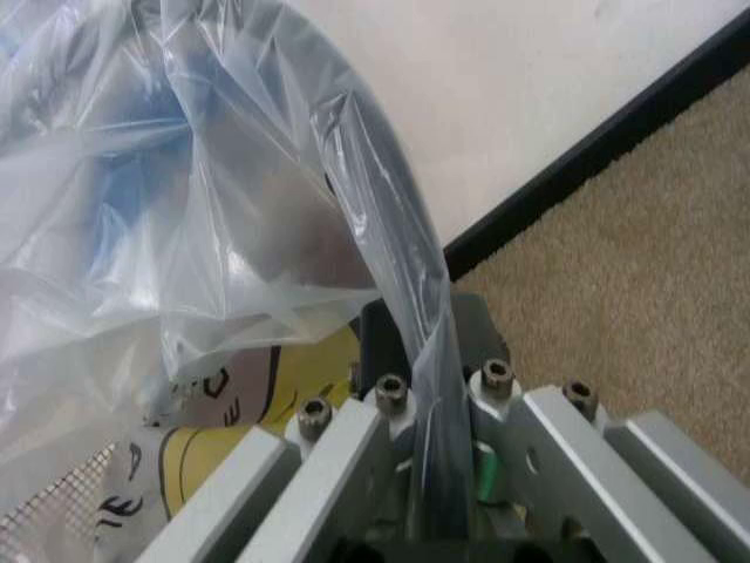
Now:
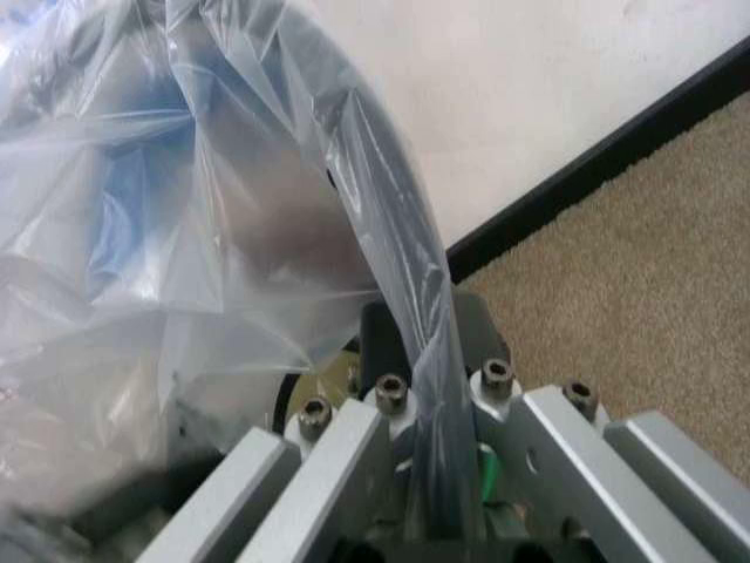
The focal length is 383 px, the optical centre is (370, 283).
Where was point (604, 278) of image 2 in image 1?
[587, 278]
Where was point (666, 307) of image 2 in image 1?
[647, 307]
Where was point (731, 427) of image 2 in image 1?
[708, 426]
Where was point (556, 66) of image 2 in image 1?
[530, 71]
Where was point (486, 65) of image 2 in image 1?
[460, 76]
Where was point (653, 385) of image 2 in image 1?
[634, 385]
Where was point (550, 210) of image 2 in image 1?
[535, 210]
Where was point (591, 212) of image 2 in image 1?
[575, 211]
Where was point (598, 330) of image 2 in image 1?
[581, 330]
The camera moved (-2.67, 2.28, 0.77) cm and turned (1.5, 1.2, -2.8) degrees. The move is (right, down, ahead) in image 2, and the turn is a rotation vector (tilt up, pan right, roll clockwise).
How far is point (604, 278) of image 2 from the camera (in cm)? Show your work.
In image 1: (587, 278)
Lens distortion: small
Without the rotation = (587, 278) rotated by (-1.5, -1.2, 2.8) degrees = (576, 298)
Parallax in x = 576 - 604 = -28 px
Pixels from centre = 576 - 370 = 206 px
Depth = (focal length * move right - pixels from centre * move ahead) / parallax = (383 * (-2.67) - 206 * 0.77) / (-28) = (-1022.61 - 158.62) / (-28) = -1181.23 / (-28) = 42.2 cm
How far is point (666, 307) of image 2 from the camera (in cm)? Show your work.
In image 1: (647, 307)
Lens distortion: small
Without the rotation = (647, 307) rotated by (-1.5, -1.2, 2.8) degrees = (634, 330)
Parallax in x = 634 - 666 = -32 px
Pixels from centre = 634 - 370 = 264 px
Depth = (focal length * move right - pixels from centre * move ahead) / parallax = (383 * (-2.67) - 264 * 0.77) / (-32) = (-1022.61 - 203.28) / (-32) = -1225.89 / (-32) = 38.3 cm
